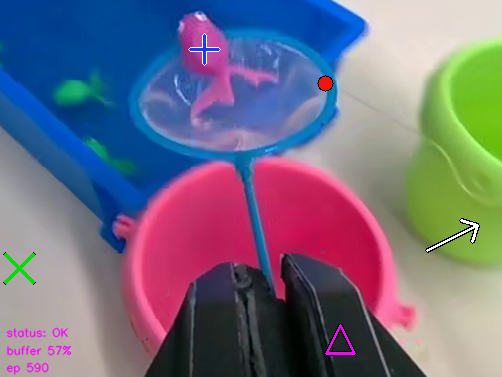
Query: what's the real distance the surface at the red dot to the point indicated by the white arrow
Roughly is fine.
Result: 0.15 m
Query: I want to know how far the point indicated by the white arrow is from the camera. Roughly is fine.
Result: 0.30 m
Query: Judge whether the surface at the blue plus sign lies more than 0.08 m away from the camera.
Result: Yes
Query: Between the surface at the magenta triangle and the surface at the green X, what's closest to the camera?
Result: The surface at the magenta triangle
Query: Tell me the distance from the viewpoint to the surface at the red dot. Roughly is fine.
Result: 0.20 m
